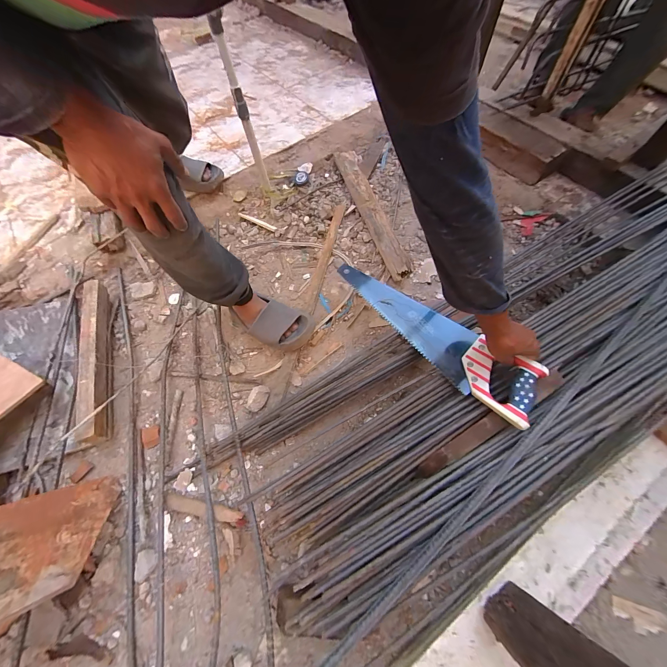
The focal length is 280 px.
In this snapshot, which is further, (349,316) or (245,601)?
(349,316)

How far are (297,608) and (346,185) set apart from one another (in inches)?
45.57

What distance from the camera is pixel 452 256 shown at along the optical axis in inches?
14.67

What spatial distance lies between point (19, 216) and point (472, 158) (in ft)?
4.863

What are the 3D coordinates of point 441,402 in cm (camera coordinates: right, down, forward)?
(21.7, 13.9, 57.2)

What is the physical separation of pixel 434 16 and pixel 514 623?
2.203ft

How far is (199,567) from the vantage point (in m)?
0.567

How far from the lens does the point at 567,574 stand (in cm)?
47.5

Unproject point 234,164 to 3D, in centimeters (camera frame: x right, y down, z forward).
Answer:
(-38.1, -65.4, 109.5)

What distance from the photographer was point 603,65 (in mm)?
1018

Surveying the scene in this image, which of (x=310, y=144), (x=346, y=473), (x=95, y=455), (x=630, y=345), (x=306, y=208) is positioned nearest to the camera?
(x=346, y=473)

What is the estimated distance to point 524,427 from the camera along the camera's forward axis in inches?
19.11

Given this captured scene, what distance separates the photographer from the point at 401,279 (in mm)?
840

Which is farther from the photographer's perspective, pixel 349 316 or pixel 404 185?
pixel 404 185

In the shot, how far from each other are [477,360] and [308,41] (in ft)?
6.194

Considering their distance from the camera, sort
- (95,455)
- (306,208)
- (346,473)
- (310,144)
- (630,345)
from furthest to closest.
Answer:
(310,144)
(306,208)
(95,455)
(630,345)
(346,473)

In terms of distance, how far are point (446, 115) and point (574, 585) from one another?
0.724 m

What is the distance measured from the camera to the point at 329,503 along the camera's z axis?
50.0cm

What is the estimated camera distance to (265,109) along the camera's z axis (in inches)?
48.62

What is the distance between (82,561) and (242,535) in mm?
265

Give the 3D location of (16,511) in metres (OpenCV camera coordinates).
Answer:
(-0.558, 0.314, 0.498)

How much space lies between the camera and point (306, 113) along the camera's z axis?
47.90 inches

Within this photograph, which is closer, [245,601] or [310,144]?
[245,601]
